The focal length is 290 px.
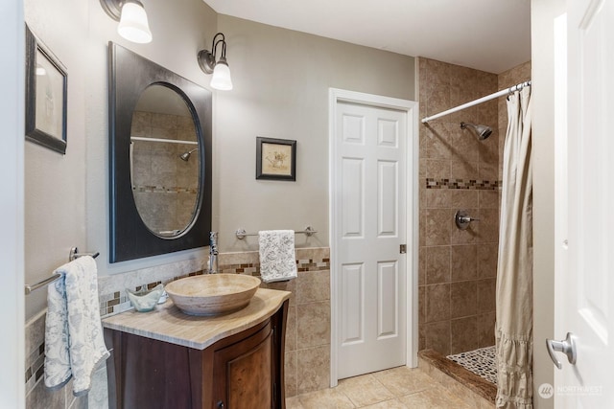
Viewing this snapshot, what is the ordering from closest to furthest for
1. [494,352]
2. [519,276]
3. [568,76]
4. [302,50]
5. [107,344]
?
[568,76] < [107,344] < [519,276] < [302,50] < [494,352]

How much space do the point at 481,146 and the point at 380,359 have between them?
2.03 meters

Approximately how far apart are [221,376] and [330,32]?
2.15 metres

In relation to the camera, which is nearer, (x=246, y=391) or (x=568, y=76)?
(x=568, y=76)

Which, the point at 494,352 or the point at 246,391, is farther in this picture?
the point at 494,352

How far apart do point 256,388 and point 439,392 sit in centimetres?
153

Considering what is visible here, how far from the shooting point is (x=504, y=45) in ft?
7.25

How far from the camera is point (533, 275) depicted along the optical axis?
148 centimetres

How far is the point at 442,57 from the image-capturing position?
2398 millimetres

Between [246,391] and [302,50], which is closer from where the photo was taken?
[246,391]

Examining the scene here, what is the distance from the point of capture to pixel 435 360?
87.6 inches

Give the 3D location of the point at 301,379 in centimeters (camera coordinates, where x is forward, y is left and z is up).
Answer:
(202, 4, -121)

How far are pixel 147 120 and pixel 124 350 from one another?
39.0 inches

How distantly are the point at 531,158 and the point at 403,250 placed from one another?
3.62 feet

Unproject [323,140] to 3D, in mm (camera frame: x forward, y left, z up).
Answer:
(2104, -121, 463)

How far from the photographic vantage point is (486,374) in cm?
218

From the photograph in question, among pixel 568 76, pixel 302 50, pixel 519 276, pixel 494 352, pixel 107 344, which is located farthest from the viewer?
pixel 494 352

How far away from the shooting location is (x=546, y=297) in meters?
1.42

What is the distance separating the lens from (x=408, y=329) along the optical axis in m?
2.37

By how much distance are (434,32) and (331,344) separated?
2.33 meters

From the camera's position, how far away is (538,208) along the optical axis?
1462mm

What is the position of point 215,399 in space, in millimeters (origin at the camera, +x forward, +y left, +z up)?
(1037, 325, -695)

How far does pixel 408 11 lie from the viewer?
6.02 feet
